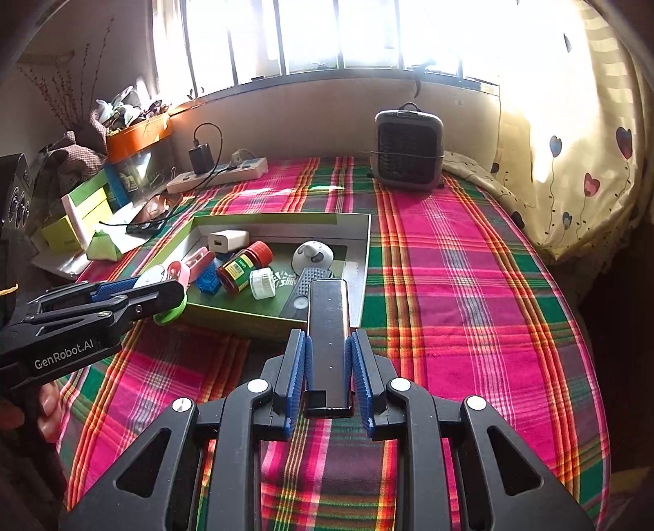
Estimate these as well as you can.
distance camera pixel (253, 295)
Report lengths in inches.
9.5 inches
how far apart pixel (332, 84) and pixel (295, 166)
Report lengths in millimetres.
223 millimetres
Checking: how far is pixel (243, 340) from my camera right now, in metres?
0.204 metres
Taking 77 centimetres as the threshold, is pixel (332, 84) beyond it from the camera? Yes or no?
no
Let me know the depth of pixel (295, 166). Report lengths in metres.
0.524 metres
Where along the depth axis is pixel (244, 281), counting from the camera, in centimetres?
23.4 centimetres
